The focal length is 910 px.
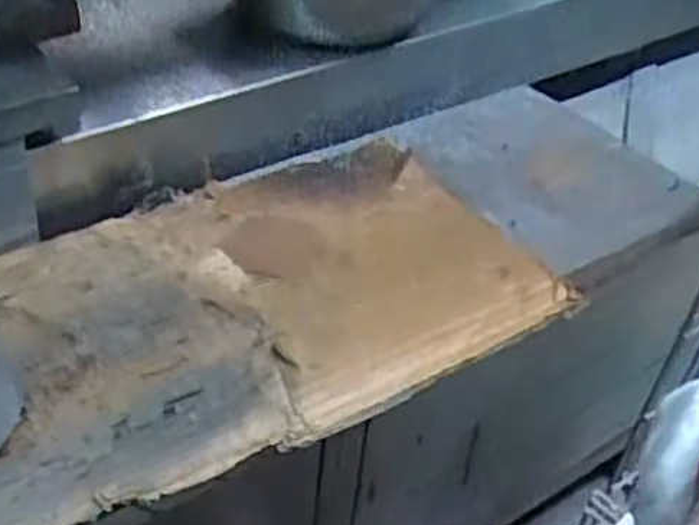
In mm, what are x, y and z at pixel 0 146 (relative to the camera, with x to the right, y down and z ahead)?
(-199, -66, 511)

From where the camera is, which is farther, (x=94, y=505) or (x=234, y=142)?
(x=234, y=142)

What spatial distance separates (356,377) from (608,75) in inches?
20.45

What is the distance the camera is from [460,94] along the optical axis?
0.740 metres

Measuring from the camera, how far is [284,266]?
551 mm

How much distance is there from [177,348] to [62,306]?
0.077m

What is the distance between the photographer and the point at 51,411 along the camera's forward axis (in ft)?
1.497

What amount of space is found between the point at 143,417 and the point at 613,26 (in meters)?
0.577

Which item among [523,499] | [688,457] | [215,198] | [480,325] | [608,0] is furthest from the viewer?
[523,499]

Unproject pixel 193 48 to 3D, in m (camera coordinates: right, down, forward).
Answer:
(-0.115, -0.158, 0.669)

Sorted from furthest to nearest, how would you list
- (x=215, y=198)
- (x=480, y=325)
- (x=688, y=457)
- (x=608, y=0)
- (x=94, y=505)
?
(x=608, y=0) → (x=215, y=198) → (x=480, y=325) → (x=94, y=505) → (x=688, y=457)

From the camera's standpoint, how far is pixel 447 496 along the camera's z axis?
3.387 ft

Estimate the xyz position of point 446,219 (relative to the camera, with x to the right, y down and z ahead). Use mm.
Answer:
(63, -28, 599)

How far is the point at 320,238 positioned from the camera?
573mm

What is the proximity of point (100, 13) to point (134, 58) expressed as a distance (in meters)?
0.073

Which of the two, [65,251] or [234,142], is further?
[234,142]

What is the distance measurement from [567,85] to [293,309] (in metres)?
0.444

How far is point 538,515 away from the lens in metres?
1.274

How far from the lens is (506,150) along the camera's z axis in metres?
0.678

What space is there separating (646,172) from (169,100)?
33.7cm

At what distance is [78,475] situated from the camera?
42.5 centimetres

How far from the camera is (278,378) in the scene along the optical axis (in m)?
0.475

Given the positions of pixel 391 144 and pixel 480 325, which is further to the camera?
pixel 391 144
